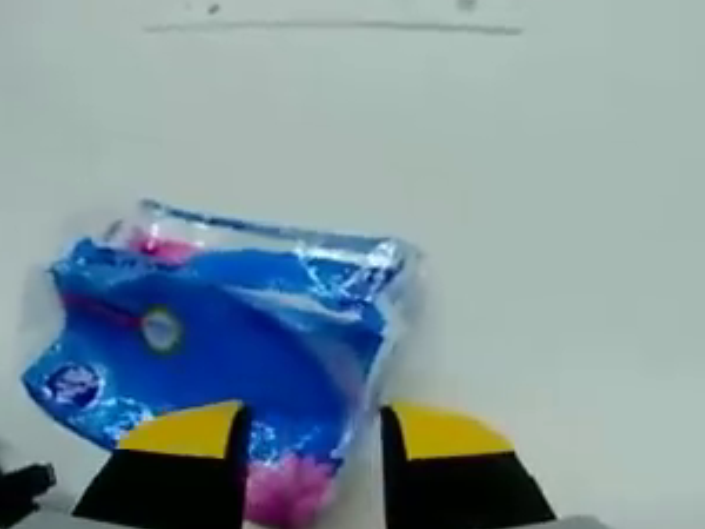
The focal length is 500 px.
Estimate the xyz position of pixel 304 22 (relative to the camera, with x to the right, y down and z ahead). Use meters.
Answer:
(-0.032, -0.170, 0.320)

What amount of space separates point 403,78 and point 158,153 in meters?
0.145

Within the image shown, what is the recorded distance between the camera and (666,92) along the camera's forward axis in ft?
0.799

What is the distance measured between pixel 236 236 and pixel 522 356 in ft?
0.419

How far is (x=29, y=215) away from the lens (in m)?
0.232

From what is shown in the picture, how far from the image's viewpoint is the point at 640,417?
15.0 cm

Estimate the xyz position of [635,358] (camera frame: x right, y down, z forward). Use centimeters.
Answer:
(10.5, 3.9, 16.3)

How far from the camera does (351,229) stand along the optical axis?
0.211 m

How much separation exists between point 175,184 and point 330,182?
79 millimetres

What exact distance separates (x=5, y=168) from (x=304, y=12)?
0.239 meters

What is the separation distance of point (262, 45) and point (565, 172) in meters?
0.213

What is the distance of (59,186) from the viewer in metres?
0.243

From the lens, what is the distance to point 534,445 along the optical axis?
0.497 feet

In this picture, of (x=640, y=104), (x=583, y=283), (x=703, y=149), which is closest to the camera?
(x=583, y=283)

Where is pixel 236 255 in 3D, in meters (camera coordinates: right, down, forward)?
(-0.045, -0.003, 0.190)

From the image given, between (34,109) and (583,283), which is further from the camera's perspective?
(34,109)

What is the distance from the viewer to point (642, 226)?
0.638ft

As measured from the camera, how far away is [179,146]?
0.829ft

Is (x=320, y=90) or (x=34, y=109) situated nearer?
(x=320, y=90)

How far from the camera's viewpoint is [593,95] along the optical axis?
0.811ft

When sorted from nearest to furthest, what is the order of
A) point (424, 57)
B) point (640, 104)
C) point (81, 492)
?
point (81, 492), point (640, 104), point (424, 57)

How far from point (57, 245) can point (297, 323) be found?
5.66 inches

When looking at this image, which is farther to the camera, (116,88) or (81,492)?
(116,88)
